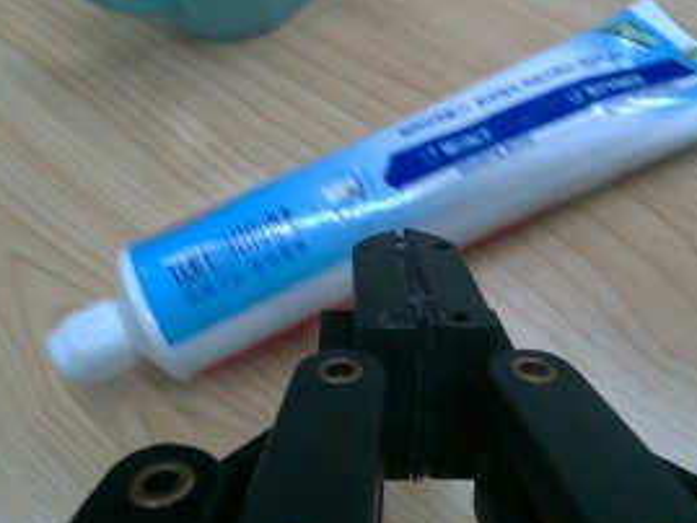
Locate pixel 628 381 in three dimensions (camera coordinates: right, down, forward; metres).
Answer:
(0.070, 0.030, 0.141)

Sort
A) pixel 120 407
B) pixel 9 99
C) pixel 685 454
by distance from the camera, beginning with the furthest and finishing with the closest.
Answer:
pixel 9 99
pixel 120 407
pixel 685 454

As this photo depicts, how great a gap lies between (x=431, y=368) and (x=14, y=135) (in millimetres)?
204

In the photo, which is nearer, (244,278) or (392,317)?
(392,317)

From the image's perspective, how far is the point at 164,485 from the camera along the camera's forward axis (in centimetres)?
5.8

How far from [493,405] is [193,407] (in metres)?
0.11

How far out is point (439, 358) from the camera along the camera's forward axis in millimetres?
75

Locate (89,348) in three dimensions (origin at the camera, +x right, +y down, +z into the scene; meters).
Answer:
(-0.063, 0.021, 0.138)

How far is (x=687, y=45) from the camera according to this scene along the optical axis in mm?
179

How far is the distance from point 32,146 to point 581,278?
0.20m

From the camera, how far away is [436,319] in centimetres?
7.6

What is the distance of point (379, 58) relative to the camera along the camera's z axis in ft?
0.67

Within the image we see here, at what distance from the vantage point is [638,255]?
6.15 inches

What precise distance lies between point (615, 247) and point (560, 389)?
10.6 centimetres

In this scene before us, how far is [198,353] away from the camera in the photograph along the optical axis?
13.5cm

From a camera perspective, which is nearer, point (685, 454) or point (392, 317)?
point (392, 317)

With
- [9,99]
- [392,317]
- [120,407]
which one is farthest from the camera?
[9,99]

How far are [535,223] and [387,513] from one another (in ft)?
0.29

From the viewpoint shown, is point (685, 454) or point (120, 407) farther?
point (120, 407)

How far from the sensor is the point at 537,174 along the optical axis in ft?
0.48

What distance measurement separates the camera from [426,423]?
7.7cm

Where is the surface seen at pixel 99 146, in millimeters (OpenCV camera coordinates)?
(-91, -42, 204)

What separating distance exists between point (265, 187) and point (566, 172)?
80 millimetres
